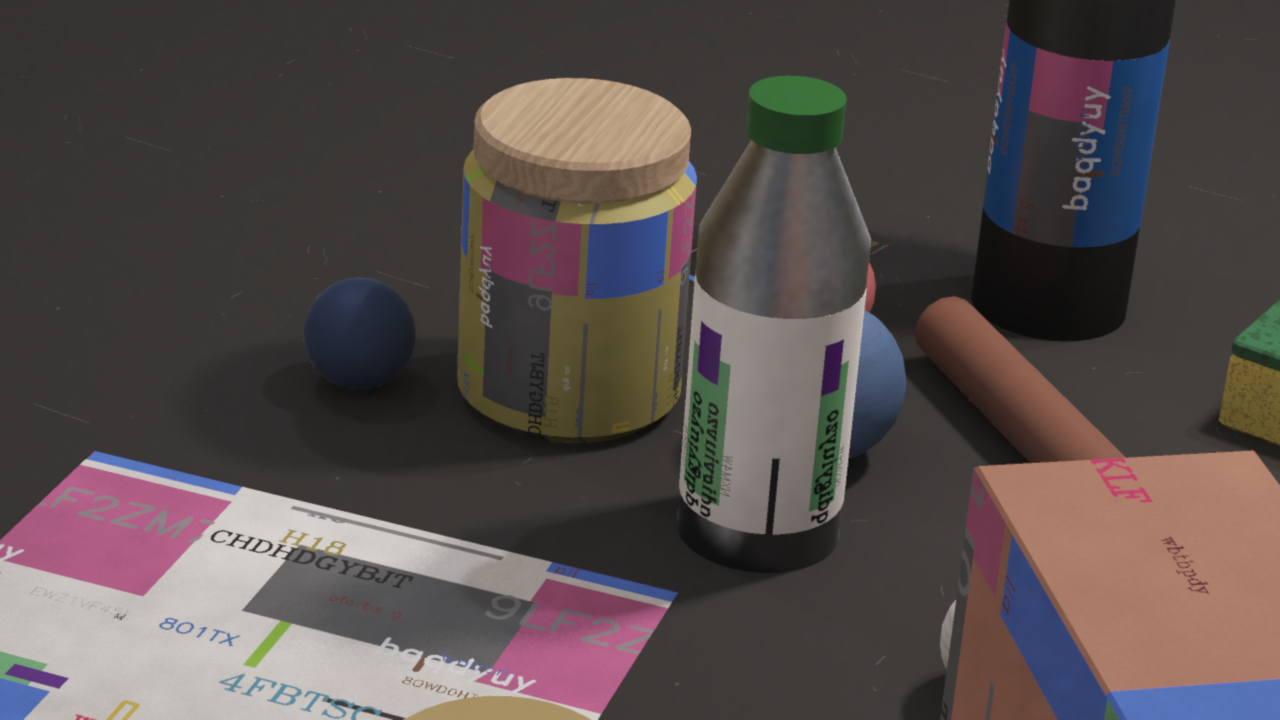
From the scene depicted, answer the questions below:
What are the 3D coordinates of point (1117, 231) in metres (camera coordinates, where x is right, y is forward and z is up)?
(0.178, 1.070, 0.048)

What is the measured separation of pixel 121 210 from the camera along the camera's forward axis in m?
1.14

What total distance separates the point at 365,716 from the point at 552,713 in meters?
0.21

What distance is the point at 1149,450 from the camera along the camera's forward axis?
101.8 centimetres

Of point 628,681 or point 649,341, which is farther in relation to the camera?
point 649,341

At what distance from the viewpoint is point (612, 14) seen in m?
1.35

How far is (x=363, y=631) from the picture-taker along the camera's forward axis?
89.1 cm

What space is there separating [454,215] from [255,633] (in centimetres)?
30.4

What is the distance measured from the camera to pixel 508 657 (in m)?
0.88

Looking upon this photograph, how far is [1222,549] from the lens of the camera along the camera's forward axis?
56.5cm

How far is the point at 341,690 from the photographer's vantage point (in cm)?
86.3

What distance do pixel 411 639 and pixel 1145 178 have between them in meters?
0.35

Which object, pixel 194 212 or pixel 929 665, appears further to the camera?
pixel 194 212

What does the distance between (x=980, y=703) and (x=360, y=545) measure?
37.9cm

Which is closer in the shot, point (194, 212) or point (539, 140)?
point (539, 140)

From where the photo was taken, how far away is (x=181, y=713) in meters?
0.85

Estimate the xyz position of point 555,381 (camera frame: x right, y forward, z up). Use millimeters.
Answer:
(-29, 981, -7)

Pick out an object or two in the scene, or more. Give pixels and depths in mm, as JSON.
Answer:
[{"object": "jar", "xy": [575, 259], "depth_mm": 958}, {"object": "ball", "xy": [359, 333], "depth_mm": 998}]
